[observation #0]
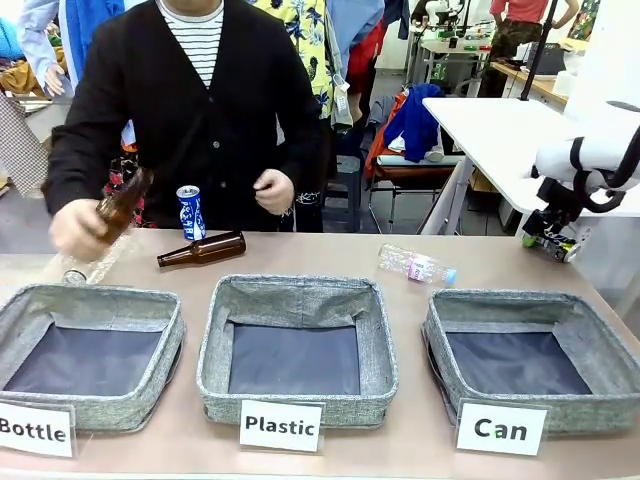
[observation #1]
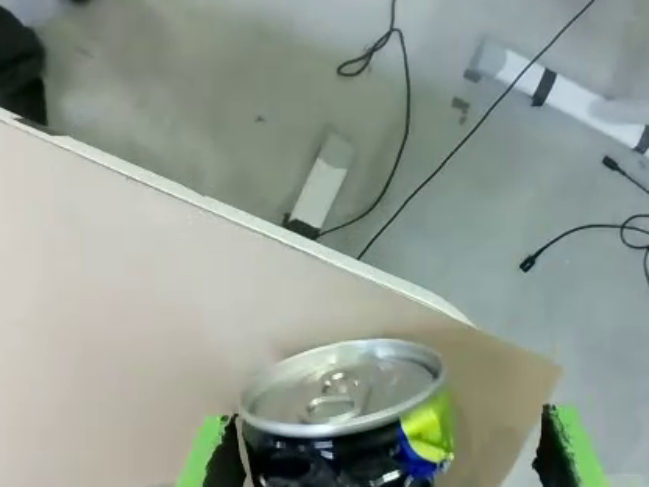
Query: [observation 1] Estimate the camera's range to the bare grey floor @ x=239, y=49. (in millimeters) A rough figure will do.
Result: 1004 millimetres
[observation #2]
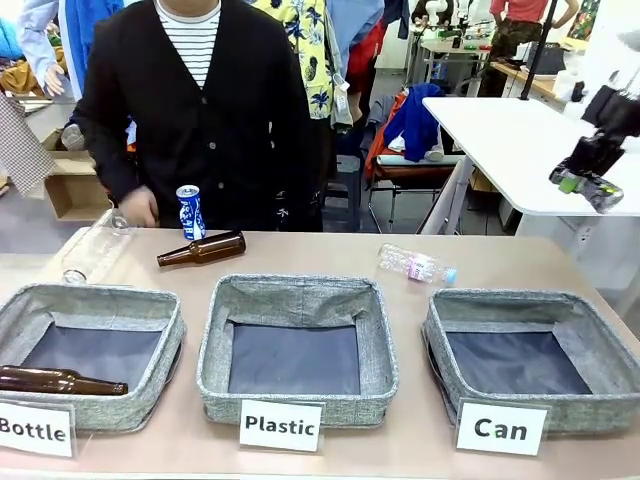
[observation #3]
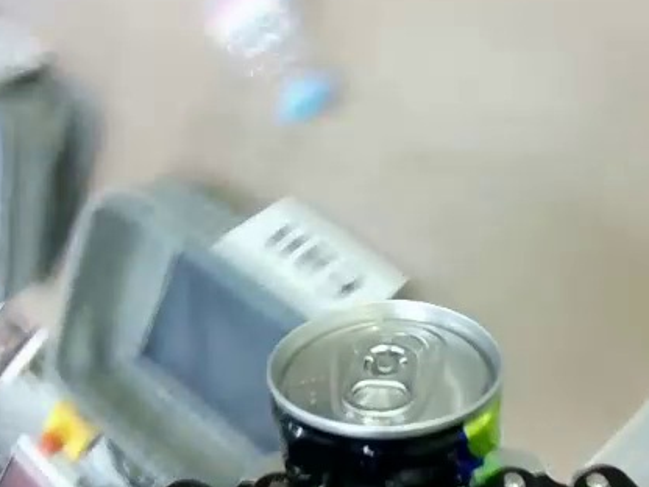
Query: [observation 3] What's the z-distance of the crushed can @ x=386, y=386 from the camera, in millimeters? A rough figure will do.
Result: 117 millimetres
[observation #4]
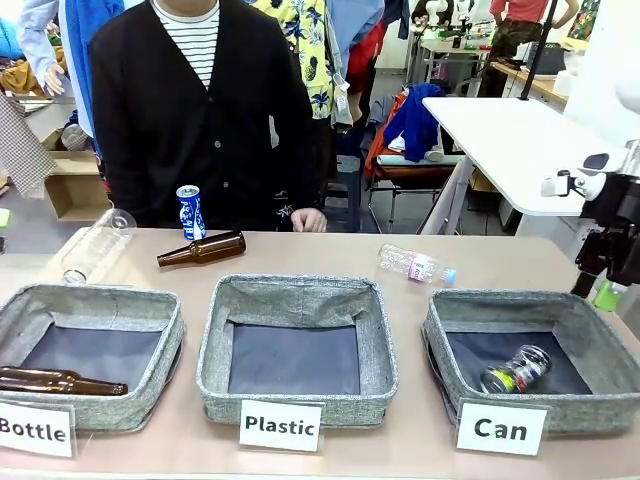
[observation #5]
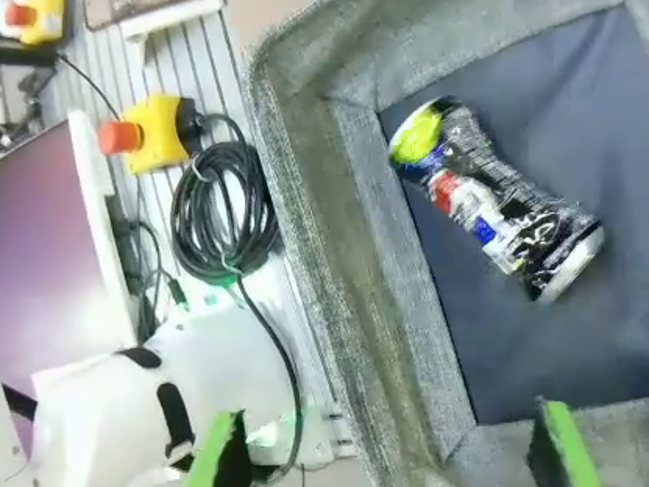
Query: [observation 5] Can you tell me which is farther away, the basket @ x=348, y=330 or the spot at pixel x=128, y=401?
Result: the spot at pixel x=128, y=401
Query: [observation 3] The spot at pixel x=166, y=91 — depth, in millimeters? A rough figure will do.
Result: 447 millimetres
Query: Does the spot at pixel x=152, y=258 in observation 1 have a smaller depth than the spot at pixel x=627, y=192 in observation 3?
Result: yes
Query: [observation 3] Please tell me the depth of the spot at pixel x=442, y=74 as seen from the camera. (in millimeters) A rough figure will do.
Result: 356 millimetres
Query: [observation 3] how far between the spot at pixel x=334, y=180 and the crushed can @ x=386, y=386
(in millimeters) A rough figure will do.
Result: 297 millimetres
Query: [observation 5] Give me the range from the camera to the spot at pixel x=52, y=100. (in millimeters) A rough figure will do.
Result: 766 millimetres
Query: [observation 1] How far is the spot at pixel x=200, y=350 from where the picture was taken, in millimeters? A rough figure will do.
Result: 167 millimetres
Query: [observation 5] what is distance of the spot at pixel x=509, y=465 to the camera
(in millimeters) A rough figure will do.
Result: 305 millimetres
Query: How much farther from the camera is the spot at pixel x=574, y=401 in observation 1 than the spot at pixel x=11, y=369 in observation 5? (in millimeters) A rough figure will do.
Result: 301 millimetres
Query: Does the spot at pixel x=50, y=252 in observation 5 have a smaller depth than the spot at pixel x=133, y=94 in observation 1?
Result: yes
